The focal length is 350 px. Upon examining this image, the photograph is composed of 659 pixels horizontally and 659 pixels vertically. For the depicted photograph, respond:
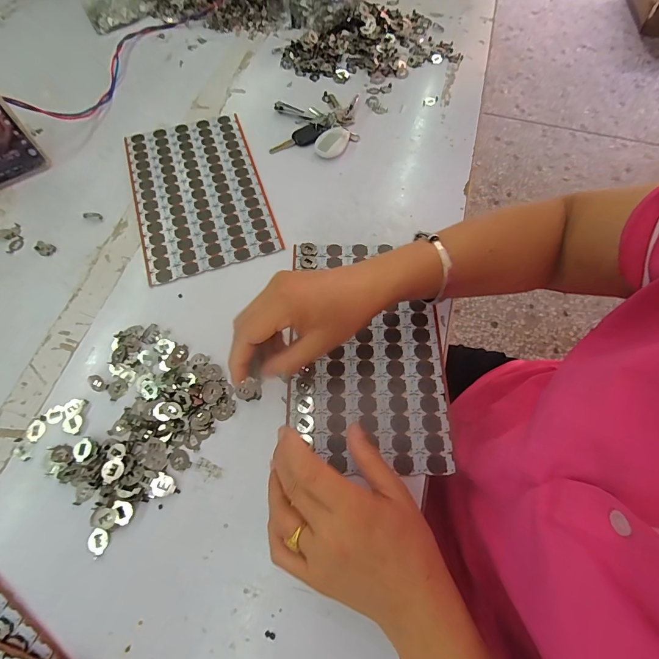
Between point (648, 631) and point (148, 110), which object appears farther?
point (148, 110)

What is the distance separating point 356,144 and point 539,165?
1401 mm

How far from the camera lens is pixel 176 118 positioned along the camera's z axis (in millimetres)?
507

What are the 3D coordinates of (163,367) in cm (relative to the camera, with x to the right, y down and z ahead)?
(-16.7, 3.8, 35.3)

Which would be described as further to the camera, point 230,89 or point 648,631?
point 230,89

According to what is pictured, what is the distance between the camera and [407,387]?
34.7 cm

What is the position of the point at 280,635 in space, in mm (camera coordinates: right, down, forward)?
(-38, 234, 268)

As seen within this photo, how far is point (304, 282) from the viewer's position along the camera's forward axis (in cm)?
26.5

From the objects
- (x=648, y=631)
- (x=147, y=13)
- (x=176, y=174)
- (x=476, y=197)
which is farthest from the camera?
(x=476, y=197)

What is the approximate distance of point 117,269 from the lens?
0.403 meters

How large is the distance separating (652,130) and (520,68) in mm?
673

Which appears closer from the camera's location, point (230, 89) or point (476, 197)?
point (230, 89)

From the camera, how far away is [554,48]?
1.769 meters

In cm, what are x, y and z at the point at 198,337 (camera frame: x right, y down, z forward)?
(-13.8, 0.8, 37.1)

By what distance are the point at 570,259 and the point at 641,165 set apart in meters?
1.729

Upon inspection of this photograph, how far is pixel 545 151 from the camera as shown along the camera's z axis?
152.3cm

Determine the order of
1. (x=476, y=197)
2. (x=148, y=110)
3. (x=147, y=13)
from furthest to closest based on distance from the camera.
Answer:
1. (x=476, y=197)
2. (x=147, y=13)
3. (x=148, y=110)

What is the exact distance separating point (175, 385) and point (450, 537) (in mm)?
306

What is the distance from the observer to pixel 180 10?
618 mm

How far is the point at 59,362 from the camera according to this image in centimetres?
35.6

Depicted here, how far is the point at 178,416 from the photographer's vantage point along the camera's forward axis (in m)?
0.331

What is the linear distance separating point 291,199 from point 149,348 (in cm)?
24.0

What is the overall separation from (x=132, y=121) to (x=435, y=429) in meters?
0.577
